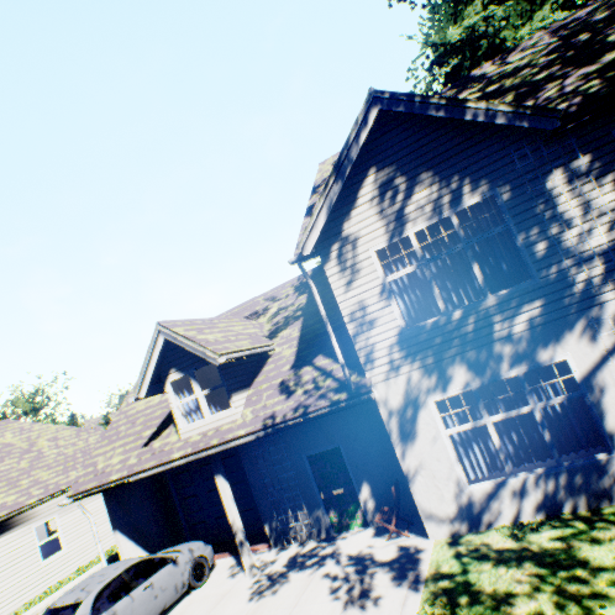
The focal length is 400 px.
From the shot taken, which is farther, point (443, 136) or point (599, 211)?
point (443, 136)

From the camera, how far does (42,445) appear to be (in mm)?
21333

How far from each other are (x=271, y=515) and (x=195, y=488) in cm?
405

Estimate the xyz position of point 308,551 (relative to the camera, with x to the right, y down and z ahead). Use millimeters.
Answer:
(56, 6327, 10259)

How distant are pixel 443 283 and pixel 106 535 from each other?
794 inches

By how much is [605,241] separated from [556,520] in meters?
5.30

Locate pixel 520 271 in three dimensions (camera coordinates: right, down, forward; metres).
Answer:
(4.42, -0.75, 7.83)

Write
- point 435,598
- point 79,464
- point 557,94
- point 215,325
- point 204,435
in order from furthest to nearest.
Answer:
point 79,464 → point 215,325 → point 204,435 → point 557,94 → point 435,598

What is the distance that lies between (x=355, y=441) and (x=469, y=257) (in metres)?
5.56

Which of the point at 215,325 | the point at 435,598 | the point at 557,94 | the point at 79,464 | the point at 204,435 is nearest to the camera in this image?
the point at 435,598

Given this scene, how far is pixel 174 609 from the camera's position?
10.2 metres

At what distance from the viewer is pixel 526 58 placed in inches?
415

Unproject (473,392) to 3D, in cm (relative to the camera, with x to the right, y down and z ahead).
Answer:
(344, 174, 788)

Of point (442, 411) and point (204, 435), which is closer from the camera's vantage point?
point (442, 411)

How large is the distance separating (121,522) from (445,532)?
10381 mm

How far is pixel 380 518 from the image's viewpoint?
30.0ft

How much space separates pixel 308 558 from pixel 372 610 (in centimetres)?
332

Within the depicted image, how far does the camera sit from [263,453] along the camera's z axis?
11.5 meters

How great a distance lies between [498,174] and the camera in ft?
25.1

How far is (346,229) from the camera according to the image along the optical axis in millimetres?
9046

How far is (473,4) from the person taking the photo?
27.0m

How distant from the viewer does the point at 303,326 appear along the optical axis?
12249 millimetres

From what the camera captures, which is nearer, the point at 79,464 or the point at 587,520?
the point at 587,520
